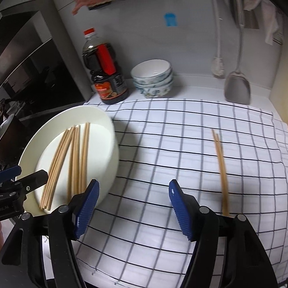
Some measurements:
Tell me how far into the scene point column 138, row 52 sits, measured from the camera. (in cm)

In camera coordinates, point column 138, row 52 has a depth of 37 centimeters.

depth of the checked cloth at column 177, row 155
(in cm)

Relative to the camera, the checked cloth at column 177, row 155 sits at a depth of 28 centimeters.

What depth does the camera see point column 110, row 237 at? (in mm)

Point column 110, row 237 has a depth from the camera of 195 millimeters.

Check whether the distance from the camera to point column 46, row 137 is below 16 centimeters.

no

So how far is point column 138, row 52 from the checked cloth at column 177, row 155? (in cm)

From point column 138, row 52 to the checked cloth at column 177, row 155 it is 34 centimeters.

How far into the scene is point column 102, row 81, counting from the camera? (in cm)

From where the picture was taken, point column 102, row 81 is about 36 centimeters away.

